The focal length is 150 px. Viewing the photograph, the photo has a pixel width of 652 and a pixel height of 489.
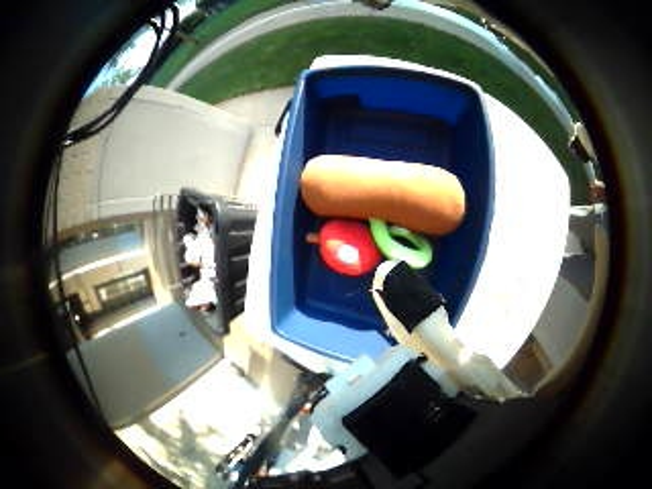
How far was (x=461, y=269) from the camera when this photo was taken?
134mm

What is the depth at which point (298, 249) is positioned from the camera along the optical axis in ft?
0.786

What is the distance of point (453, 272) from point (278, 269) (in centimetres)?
22.4

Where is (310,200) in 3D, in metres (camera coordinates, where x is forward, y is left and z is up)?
(0.180, 0.016, 0.047)

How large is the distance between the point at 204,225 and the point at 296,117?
491 mm

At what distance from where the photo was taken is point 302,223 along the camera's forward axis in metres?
0.232

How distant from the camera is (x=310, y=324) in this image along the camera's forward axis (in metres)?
0.232

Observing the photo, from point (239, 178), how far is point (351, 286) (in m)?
1.481

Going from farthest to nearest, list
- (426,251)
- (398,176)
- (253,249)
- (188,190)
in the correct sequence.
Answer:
(188,190) > (253,249) > (426,251) > (398,176)

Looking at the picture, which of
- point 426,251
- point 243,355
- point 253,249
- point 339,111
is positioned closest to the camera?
point 426,251

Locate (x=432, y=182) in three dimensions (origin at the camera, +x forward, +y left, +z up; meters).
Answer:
(0.126, -0.107, 0.057)

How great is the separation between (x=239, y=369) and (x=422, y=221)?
11.765 feet

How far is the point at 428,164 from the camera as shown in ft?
0.588

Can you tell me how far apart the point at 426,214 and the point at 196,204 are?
1.920ft

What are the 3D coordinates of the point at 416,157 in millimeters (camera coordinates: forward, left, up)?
(184, -133, 118)

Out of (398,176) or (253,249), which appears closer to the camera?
(398,176)

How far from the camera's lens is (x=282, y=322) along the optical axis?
224 mm

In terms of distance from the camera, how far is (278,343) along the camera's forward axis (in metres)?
0.351

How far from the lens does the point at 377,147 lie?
200 mm

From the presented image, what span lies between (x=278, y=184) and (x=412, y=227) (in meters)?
0.162

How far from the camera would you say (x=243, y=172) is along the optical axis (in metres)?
1.268

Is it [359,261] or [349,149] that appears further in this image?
[349,149]

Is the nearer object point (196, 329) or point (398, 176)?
point (398, 176)
